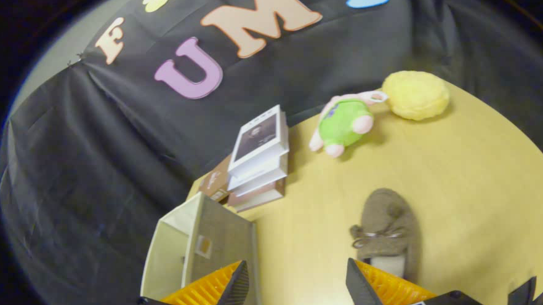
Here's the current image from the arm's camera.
Input: Check: the spot at pixel x=314, y=130 nearer than 400 mm to camera? Yes or no?
Output: No
Input: Check: the spot at pixel x=234, y=216 nearer than 200 mm to camera? Yes or no?
Output: No
Input: Check: the spot at pixel x=155, y=167 nearer than 2000 mm to camera? Yes or no?
Output: Yes
Input: Check: the spot at pixel x=217, y=169 nearer than 1200 mm to camera? Yes or no?
Output: Yes
Input: Check: the spot at pixel x=141, y=258 nearer than 400 mm to camera? Yes or no?
Output: No
Input: Check: the spot at pixel x=400, y=254 nearer than 70 mm to camera? Yes or no?
Output: No
